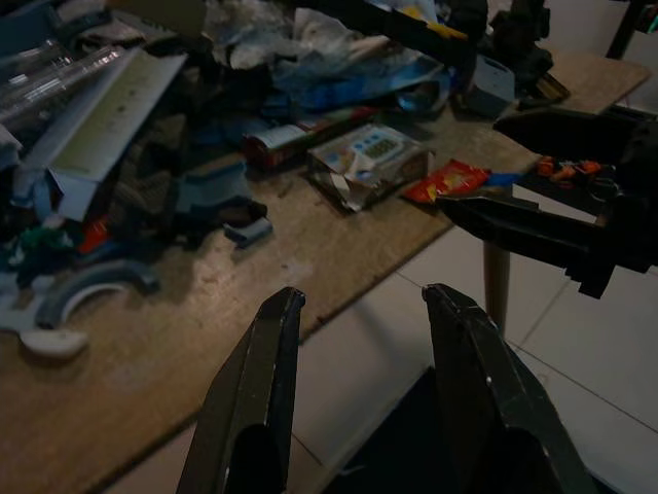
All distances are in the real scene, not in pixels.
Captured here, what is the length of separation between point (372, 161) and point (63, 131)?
20.1cm

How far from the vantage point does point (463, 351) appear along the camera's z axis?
0.086 metres

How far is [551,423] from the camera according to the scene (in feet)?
0.220

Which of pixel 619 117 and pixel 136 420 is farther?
pixel 619 117

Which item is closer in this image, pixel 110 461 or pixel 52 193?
pixel 110 461

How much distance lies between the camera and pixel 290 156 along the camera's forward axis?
0.344 meters

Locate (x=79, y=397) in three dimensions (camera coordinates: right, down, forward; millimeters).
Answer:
(-116, 71, 191)

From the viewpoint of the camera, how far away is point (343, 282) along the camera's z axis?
0.843 feet

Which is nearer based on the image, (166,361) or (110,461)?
(110,461)

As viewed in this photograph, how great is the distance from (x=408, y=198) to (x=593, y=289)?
0.139 metres

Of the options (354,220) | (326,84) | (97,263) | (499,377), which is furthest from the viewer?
(326,84)

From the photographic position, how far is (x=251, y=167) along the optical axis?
33.9 cm

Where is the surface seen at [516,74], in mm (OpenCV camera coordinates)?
(164, -151, 387)

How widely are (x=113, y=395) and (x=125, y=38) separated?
23.3cm

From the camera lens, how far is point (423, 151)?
0.330 meters

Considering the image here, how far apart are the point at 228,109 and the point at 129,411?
240 millimetres

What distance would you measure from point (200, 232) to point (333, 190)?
98mm

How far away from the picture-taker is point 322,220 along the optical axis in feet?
0.979

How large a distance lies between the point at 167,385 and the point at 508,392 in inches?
6.74

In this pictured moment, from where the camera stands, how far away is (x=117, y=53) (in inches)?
11.18

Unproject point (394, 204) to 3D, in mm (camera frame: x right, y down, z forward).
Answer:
(43, -28, 313)

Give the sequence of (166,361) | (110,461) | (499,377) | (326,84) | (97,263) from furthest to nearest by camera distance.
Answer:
(326,84) > (97,263) > (166,361) > (110,461) > (499,377)

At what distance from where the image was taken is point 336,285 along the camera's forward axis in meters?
0.255
